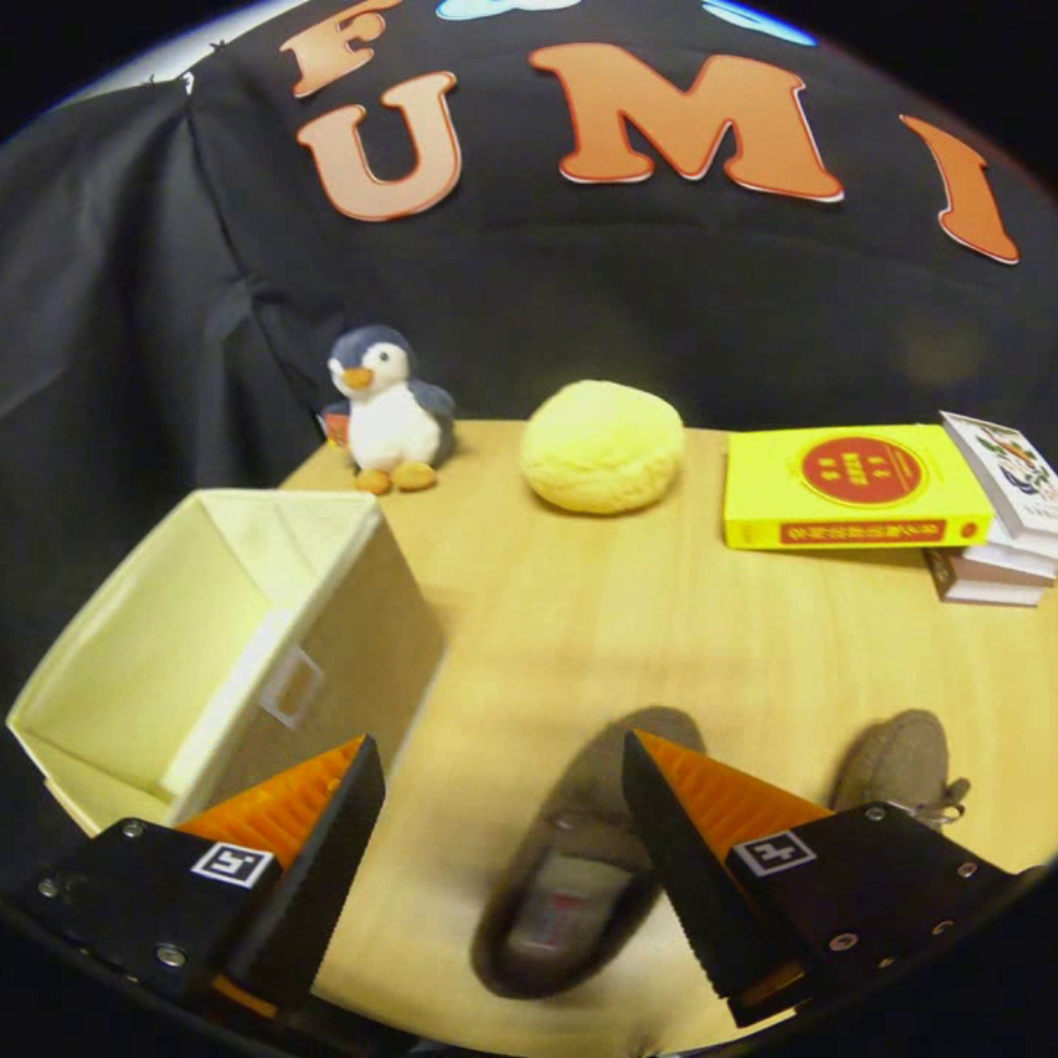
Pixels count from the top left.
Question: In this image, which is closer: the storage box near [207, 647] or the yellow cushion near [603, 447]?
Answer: the storage box

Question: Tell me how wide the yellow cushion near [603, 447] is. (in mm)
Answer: 159 millimeters

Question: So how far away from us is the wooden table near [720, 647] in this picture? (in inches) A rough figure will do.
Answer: 13 inches

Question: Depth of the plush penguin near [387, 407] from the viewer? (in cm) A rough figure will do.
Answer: 52 centimeters

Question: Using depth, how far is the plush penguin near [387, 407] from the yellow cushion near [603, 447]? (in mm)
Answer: 257 millimeters

